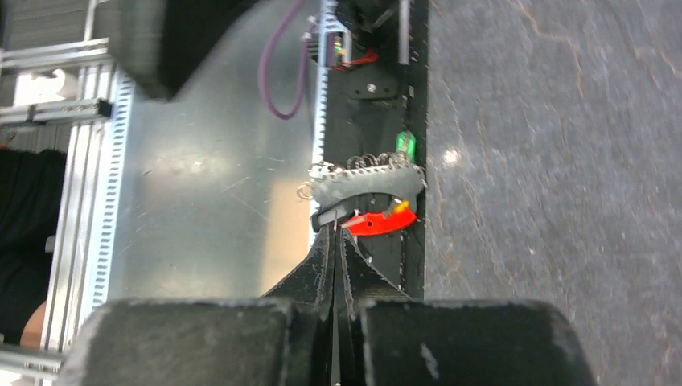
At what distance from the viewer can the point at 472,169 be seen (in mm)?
440

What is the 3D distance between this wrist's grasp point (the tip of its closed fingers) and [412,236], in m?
0.32

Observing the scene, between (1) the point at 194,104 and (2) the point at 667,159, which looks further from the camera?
(1) the point at 194,104

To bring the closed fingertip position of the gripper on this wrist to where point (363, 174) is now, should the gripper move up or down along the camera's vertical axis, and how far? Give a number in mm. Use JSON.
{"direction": "up", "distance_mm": 44}

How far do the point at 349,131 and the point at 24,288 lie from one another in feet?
2.39

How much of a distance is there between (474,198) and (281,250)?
0.27 metres

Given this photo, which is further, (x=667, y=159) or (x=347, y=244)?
(x=667, y=159)

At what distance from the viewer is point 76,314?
0.57 m

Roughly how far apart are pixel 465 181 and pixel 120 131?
56.5cm

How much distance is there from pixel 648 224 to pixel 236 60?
58.9 cm

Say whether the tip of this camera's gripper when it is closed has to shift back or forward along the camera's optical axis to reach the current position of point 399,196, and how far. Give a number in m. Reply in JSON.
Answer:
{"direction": "forward", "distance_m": 0.305}

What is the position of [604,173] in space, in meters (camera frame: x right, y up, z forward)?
(0.309, 0.024, 0.401)

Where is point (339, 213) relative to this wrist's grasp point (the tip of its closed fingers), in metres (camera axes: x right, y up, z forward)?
(0.002, -0.009, 0.322)

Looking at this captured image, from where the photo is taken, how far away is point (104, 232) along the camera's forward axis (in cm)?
57.2

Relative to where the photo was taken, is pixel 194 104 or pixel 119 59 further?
pixel 194 104

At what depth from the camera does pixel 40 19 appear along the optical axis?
1882 mm

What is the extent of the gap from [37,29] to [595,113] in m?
2.57

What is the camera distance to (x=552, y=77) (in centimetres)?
42.9

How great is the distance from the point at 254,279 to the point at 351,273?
431 mm

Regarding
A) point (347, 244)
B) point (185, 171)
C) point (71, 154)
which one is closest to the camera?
point (347, 244)

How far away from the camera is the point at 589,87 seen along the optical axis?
41.7 centimetres

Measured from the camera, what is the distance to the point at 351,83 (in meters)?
0.49

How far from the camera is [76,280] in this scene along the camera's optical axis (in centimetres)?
57.5

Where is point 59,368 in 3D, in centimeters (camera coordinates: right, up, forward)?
(-43.0, -26.9, 52.7)

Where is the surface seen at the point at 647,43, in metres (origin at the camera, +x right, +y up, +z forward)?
(0.365, 0.178, 0.407)

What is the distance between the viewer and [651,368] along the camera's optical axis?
0.37m

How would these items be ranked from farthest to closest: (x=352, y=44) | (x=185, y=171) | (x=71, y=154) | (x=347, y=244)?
(x=71, y=154) → (x=185, y=171) → (x=352, y=44) → (x=347, y=244)
